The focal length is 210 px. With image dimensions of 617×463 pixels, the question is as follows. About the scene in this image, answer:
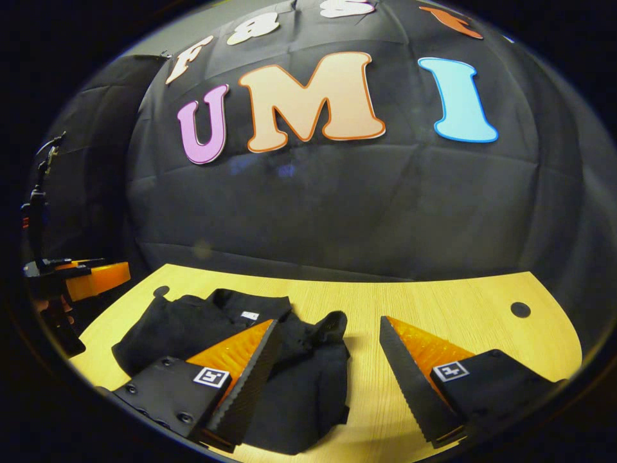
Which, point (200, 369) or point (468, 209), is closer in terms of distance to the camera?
point (200, 369)

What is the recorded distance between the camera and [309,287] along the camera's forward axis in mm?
438

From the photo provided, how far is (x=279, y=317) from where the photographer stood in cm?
31.3

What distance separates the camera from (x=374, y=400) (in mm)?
165

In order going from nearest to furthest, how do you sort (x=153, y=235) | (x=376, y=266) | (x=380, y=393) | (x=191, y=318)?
(x=380, y=393), (x=191, y=318), (x=376, y=266), (x=153, y=235)

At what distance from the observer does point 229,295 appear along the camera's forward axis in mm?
393

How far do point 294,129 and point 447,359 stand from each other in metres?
0.562

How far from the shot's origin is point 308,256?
59.4 cm

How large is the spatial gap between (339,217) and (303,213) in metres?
0.095

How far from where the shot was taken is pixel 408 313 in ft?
1.041

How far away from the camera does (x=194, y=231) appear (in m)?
0.715

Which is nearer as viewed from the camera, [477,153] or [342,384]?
[342,384]

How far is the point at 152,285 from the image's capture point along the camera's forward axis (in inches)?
18.09

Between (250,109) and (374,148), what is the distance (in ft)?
1.215

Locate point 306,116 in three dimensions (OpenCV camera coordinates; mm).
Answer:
(-11, -329, 459)

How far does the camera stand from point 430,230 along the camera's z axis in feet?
1.483

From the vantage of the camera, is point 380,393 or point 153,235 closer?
point 380,393

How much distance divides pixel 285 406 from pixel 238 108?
0.760 m

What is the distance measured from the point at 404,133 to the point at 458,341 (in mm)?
486

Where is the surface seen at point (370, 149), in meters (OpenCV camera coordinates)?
(0.139, -0.220, 0.446)

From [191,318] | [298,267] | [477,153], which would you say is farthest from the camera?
[298,267]

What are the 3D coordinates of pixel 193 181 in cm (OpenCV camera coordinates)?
(-40.0, -20.6, 64.5)

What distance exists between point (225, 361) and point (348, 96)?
56.9 centimetres
